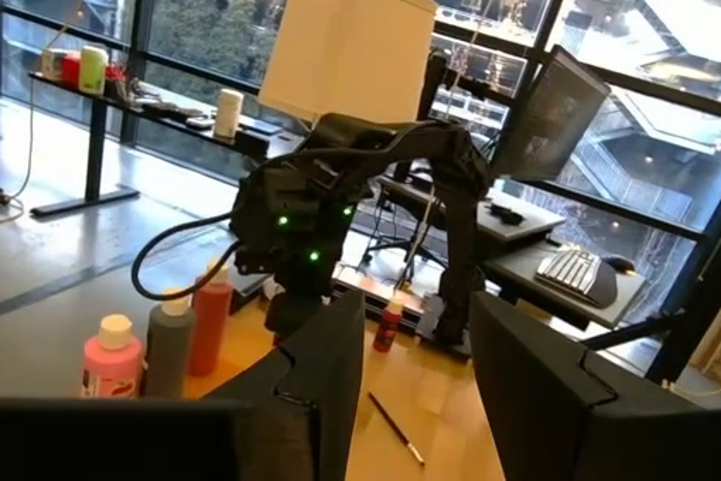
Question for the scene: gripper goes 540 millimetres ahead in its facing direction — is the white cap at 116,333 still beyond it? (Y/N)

N

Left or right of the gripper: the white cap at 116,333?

left

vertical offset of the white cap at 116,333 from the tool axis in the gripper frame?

182 millimetres down

